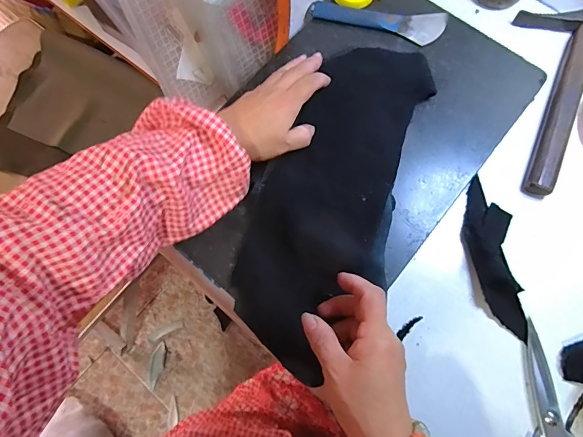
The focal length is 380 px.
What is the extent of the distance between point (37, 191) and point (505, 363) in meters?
0.423

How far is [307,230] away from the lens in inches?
14.36

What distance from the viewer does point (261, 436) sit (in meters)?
0.417

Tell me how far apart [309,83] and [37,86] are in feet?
2.097

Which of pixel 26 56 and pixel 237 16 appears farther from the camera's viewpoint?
pixel 26 56

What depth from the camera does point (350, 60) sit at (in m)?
0.415

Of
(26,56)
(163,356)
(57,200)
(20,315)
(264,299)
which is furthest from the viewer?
(163,356)

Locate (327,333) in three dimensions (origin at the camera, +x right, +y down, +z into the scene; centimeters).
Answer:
(2.8, 8.9, 29.5)

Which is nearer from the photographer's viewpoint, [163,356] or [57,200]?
[57,200]

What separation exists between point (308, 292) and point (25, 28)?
83.9 cm

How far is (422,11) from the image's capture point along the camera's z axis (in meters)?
0.444

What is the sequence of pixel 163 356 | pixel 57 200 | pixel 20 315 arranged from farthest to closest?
pixel 163 356, pixel 57 200, pixel 20 315

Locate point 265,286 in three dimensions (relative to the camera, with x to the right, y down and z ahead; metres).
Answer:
(-0.024, 0.064, 0.356)

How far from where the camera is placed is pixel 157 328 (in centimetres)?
111.0

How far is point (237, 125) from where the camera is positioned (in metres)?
0.339

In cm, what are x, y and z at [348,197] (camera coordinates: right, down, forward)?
(5.6, -2.0, 37.3)

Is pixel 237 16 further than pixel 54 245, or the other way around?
pixel 237 16

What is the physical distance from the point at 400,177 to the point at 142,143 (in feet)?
0.800

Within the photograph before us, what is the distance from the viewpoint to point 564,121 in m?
0.403

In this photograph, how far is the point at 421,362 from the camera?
362mm

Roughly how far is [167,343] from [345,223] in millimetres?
906

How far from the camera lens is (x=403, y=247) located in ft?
1.205

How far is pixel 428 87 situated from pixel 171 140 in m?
0.265
